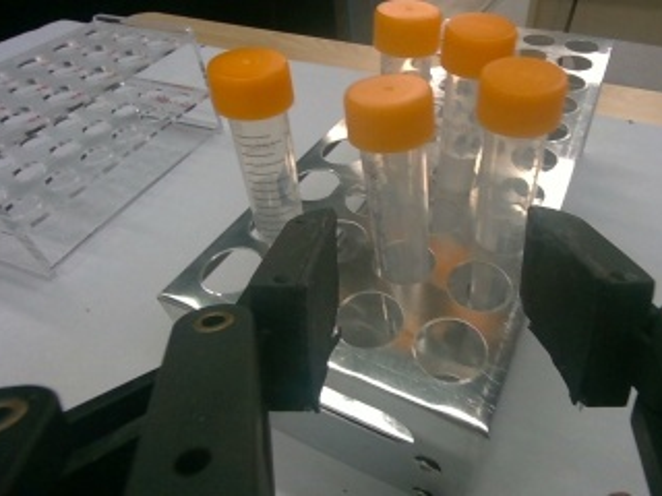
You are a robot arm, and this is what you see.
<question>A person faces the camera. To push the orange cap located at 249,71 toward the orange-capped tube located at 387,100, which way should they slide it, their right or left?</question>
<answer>Left.</answer>
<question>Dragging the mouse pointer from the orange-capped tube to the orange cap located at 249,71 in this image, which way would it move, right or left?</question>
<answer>Left.</answer>
